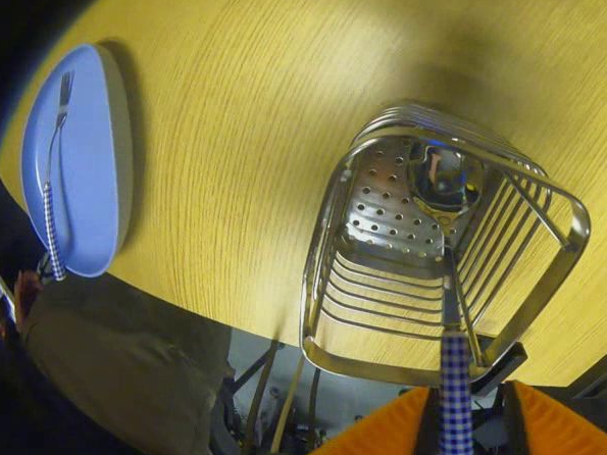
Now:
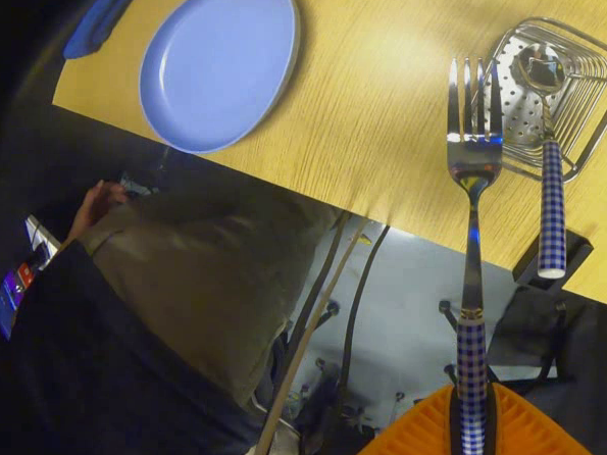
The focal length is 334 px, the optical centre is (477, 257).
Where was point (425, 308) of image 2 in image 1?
hidden
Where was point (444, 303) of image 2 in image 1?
hidden
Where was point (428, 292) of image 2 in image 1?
hidden
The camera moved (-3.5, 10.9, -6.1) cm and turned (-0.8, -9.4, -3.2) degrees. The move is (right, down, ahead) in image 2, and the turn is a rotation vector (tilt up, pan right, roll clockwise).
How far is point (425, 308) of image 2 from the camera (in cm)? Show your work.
Same point in image 1: hidden, so can't triangulate
Depth ≈ 151.8 cm
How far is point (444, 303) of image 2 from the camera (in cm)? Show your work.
Same point in image 1: hidden, so can't triangulate
Depth ≈ 148.4 cm
